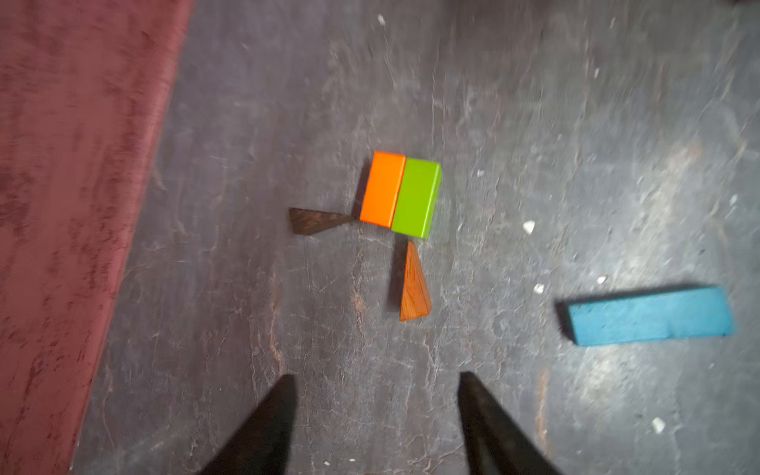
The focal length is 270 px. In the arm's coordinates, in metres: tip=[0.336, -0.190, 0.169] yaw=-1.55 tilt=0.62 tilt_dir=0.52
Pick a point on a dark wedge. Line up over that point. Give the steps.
Dark wedge: at (314, 221)
Spot straight below the gripper: (428, 311)
Gap right in the image ≈ -0.106 m
Gap up in the image ≈ 0.074 m
Image right, in the arm's axes = (cos(yaw), sin(yaw)) = (cos(-1.55), sin(-1.55)) = (0.021, -1.000)
Image up, in the arm's axes = (-sin(yaw), cos(yaw)) = (1.000, 0.021)
Move = gap right × image right + gap up × image up = -0.106 × (0.021, -1.000) + 0.074 × (1.000, 0.021) = (0.072, 0.108) m
Target = tip + move = (0.336, -0.190) + (0.072, 0.108) = (0.408, -0.082) m
Length of the move = √(0.072² + 0.108²) = 0.130 m
Lined up already (within 0.02 m)? 0.130 ≥ 0.02, so no
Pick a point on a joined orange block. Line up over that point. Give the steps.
Joined orange block: at (382, 189)
Spot straight below the gripper: (428, 311)
Gap right in the image ≈ -0.038 m
Gap up in the image ≈ 0.098 m
Image right, in the arm's axes = (cos(yaw), sin(yaw)) = (cos(-1.55), sin(-1.55)) = (0.021, -1.000)
Image up, in the arm's axes = (-sin(yaw), cos(yaw)) = (1.000, 0.021)
Move = gap right × image right + gap up × image up = -0.038 × (0.021, -1.000) + 0.098 × (1.000, 0.021) = (0.097, 0.040) m
Target = tip + move = (0.336, -0.190) + (0.097, 0.040) = (0.433, -0.150) m
Length of the move = √(0.097² + 0.040²) = 0.105 m
Lined up already (within 0.02 m)? 0.105 ≥ 0.02, so no
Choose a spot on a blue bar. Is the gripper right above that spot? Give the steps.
Blue bar: at (649, 316)
Spot straight below the gripper: (428, 311)
Gap right in the image ≈ 0.151 m
Gap up in the image ≈ 0.003 m
Image right, in the arm's axes = (cos(yaw), sin(yaw)) = (cos(-1.55), sin(-1.55)) = (0.021, -1.000)
Image up, in the arm's axes = (-sin(yaw), cos(yaw)) = (1.000, 0.021)
Move = gap right × image right + gap up × image up = 0.151 × (0.021, -1.000) + 0.003 × (1.000, 0.021) = (0.006, -0.151) m
Target = tip + move = (0.336, -0.190) + (0.006, -0.151) = (0.342, -0.341) m
Length of the move = √(0.006² + (-0.151)²) = 0.151 m
Lined up (within 0.02 m)? 0.151 ≥ 0.02, so no
